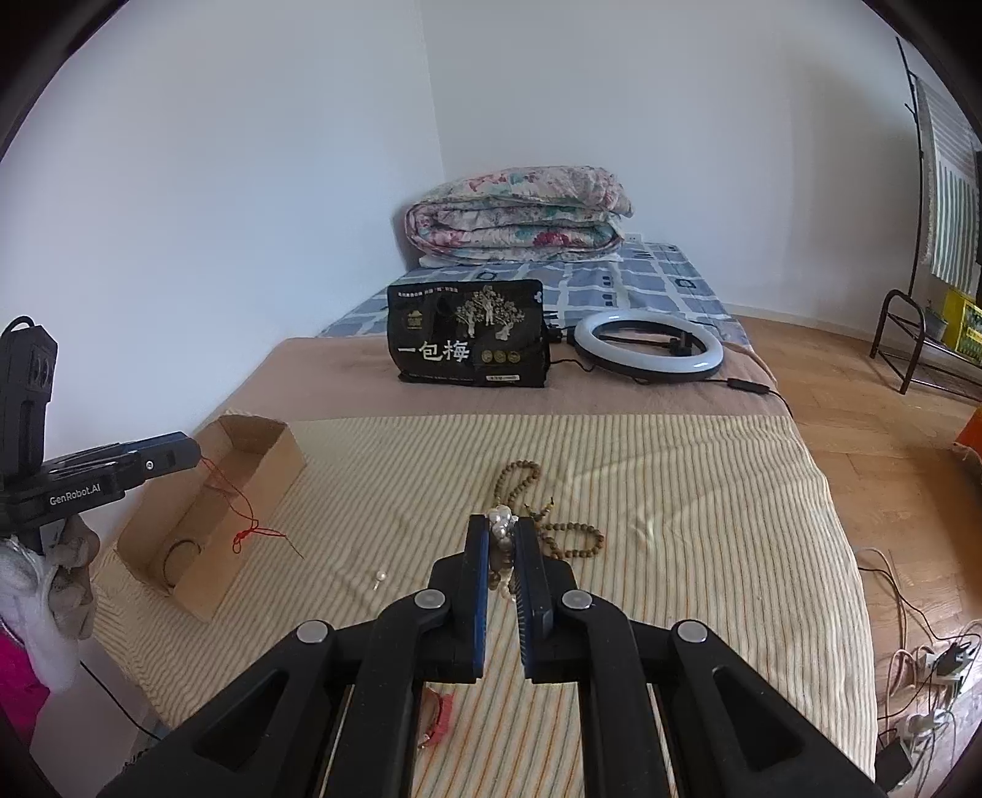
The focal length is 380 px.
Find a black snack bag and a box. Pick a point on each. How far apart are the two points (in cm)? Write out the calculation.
Black snack bag: pixel (461, 333), depth ≈ 52.3 cm
Box: pixel (199, 569), depth ≈ 25.9 cm
Difference across the image ≈ 35.5 cm
Depth difference = 52.3 - 25.9 = 26.4 cm
Total distance = sqrt(difference across the image^2 + depth difference^2) = sqrt(35.5^2 + 26.4^2) = 44.2 cm
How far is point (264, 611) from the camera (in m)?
0.28
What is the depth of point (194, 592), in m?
0.25
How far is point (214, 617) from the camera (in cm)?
27.1
